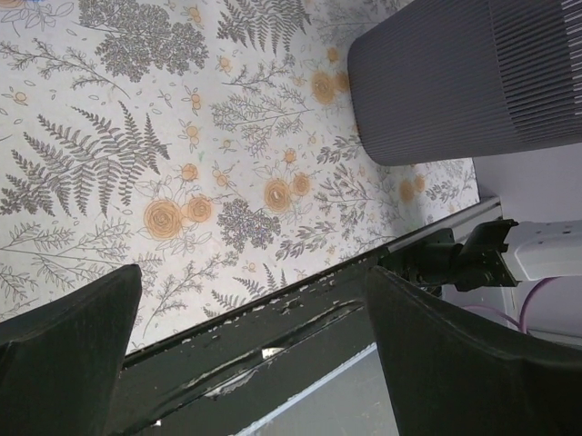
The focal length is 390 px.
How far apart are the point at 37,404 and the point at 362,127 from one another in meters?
0.542

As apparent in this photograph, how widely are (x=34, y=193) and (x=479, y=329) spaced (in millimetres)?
340

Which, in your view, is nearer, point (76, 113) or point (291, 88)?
point (76, 113)

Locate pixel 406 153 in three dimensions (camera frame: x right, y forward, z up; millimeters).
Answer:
(155, 546, 87)

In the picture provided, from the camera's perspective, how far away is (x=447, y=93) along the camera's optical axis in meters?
0.460

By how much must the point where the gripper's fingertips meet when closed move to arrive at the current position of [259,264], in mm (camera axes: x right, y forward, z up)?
(-23, 302, -34)

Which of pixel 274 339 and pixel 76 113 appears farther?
pixel 274 339

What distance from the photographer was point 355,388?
531 mm

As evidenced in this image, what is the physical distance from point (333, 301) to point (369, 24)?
420 millimetres

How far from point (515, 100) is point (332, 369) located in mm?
371

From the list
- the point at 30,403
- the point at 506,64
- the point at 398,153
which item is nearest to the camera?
the point at 30,403

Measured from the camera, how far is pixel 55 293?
12.36 inches

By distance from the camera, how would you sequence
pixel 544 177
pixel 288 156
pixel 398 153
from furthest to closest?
pixel 544 177 → pixel 398 153 → pixel 288 156

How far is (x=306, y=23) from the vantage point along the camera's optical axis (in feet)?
1.719

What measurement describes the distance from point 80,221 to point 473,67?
42.5cm

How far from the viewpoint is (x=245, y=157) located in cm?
44.6

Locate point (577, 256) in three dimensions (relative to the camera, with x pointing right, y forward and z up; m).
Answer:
(0.319, 0.459, -0.043)

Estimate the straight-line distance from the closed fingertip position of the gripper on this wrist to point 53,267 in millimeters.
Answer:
251

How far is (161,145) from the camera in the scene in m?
0.382

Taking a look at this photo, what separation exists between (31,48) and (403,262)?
53.1 cm

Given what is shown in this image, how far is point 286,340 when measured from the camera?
466 millimetres

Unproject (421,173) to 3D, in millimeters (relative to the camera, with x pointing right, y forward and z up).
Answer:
(216, 671, 73)

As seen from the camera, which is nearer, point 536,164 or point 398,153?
point 398,153

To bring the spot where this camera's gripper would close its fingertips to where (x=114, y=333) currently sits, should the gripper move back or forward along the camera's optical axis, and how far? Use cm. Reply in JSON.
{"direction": "back", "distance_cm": 3.1}

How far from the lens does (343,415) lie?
51.4 centimetres

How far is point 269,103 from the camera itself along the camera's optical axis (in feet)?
1.557

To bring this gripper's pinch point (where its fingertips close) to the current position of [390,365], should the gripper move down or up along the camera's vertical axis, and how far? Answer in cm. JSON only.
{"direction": "down", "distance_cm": 2.6}
